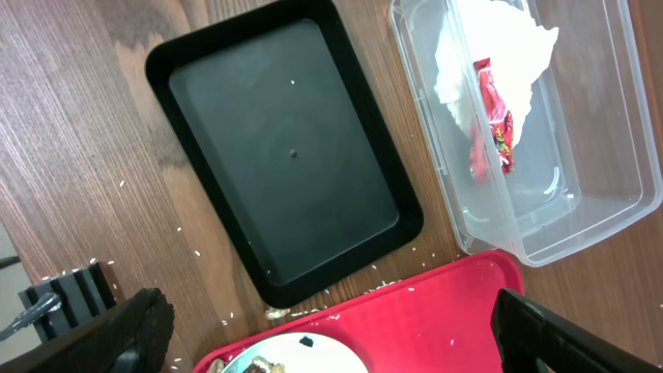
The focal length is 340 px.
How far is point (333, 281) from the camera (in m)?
0.356
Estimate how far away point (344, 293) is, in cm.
38.0
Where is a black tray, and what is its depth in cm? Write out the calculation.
Location: (259, 83)
Edges: (229, 20), (355, 271)
Size in pixels = √((355 - 229)² + (271 - 20)²) = 281 px
Physical size ≈ 28.1 cm
Depth = focal length × physical size / size in pixels = 340 × 28.1 / 281 = 34.0 cm
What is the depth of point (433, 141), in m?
0.394
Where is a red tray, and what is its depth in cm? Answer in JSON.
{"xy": [412, 326], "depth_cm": 40.0}
